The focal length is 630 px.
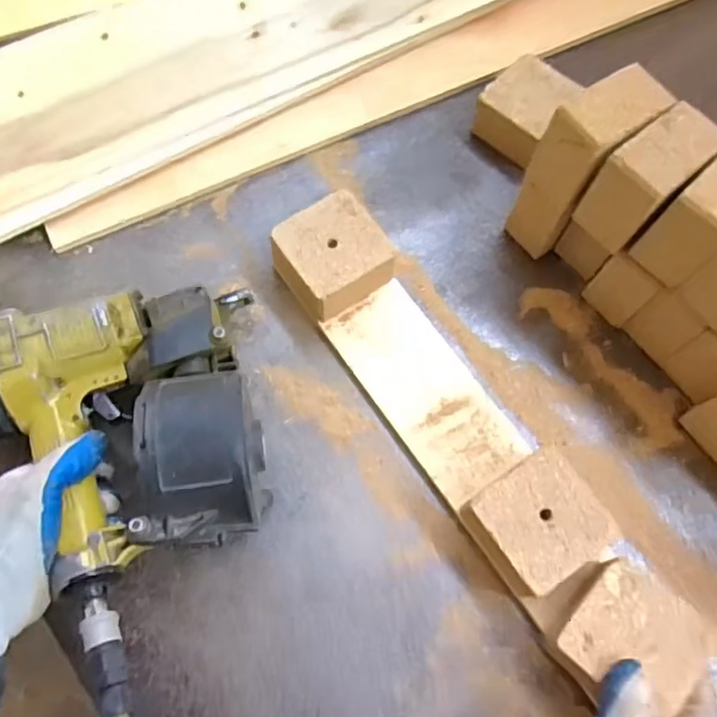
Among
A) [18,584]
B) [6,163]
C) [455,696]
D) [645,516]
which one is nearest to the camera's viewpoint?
[18,584]

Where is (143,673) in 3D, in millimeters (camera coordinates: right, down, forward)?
(-175, 257, 511)

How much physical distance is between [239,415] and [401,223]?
0.978 feet

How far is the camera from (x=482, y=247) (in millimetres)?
654

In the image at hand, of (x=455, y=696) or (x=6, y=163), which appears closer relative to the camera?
(x=455, y=696)

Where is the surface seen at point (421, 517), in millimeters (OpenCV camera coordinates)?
(55, 140, 551)

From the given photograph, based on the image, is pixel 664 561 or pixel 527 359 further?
pixel 527 359

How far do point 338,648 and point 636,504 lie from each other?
0.29 m

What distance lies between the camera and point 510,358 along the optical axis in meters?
0.61

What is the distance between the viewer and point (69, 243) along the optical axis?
0.64 m

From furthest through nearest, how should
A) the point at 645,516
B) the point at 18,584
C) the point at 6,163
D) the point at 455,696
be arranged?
1. the point at 6,163
2. the point at 645,516
3. the point at 455,696
4. the point at 18,584

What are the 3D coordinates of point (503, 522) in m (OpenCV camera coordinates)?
(0.116, 0.131, 0.498)

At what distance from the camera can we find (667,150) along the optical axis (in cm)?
48.1

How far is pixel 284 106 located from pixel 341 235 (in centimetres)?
19.6

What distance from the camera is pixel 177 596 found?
534 mm

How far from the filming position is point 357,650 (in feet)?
1.70

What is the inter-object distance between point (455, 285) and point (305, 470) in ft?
0.79

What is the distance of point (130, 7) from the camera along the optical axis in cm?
64.6

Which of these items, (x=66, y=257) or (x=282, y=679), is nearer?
(x=282, y=679)

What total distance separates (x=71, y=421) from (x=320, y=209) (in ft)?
0.95

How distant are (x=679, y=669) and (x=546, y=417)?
22.5cm

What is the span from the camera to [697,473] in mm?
574

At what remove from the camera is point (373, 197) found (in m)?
0.67
